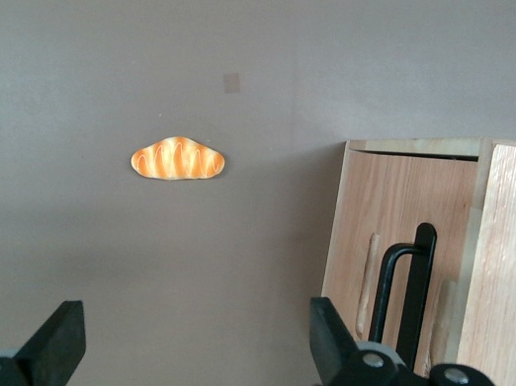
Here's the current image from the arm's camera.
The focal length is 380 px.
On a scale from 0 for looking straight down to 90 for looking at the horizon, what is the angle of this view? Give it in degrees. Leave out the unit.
9
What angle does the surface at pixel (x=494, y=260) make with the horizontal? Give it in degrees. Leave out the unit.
1
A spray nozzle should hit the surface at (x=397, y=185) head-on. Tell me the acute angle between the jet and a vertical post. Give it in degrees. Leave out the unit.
90
